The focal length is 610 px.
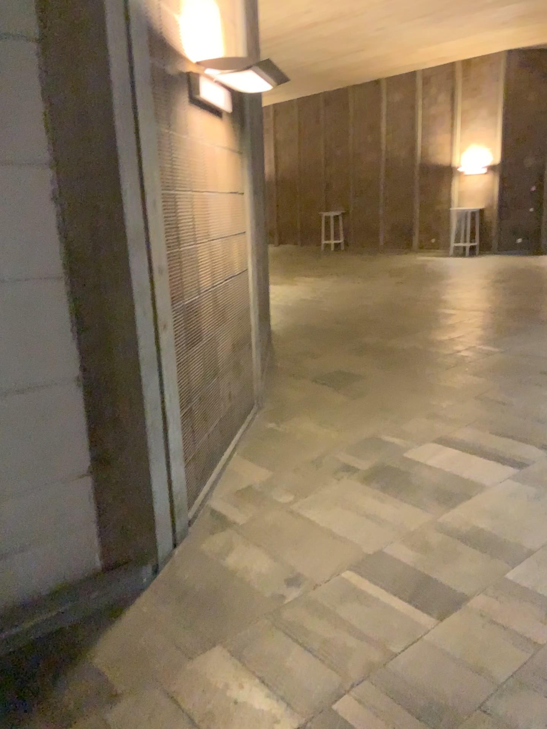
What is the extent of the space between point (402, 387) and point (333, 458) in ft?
4.87

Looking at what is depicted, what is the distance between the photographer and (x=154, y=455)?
2480mm

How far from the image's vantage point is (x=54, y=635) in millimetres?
2180

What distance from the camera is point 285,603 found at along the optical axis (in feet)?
7.60

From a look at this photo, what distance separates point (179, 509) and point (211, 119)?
2.05m

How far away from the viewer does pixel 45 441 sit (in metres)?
2.33

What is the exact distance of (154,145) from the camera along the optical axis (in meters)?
2.41

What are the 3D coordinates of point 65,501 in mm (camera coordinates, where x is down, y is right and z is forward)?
(578, -826, 2420)

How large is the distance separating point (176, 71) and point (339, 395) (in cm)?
275

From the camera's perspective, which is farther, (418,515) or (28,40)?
(418,515)

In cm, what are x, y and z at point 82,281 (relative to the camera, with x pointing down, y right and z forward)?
(-28, -71, 228)

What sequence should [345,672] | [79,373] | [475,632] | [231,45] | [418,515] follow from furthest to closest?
[231,45]
[418,515]
[79,373]
[475,632]
[345,672]

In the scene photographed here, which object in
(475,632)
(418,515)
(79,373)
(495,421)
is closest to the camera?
(475,632)

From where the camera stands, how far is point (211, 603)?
2.33m

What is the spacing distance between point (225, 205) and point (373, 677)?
8.65 feet

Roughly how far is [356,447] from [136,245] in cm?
207

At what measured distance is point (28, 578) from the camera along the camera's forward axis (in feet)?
7.77

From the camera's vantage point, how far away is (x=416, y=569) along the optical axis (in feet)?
8.22

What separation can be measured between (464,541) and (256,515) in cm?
98

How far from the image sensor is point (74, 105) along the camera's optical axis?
2119 mm

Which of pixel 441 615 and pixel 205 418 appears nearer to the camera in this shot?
pixel 441 615

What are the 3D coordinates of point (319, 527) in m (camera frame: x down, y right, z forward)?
(0.81, 0.22, 2.87)

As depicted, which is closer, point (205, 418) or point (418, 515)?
point (418, 515)
